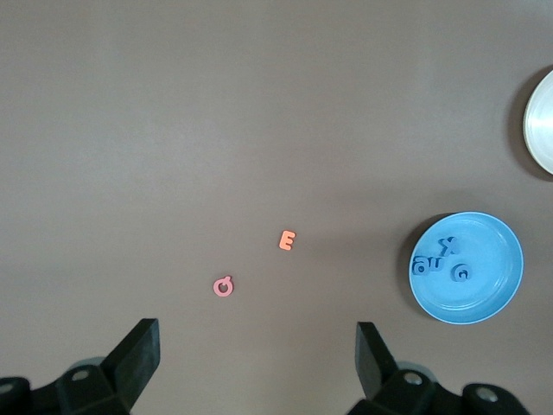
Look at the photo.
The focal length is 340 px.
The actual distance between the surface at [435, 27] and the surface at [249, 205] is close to 16.7 in.
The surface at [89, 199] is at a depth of 22.4 in.
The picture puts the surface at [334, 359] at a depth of 24.1 in.
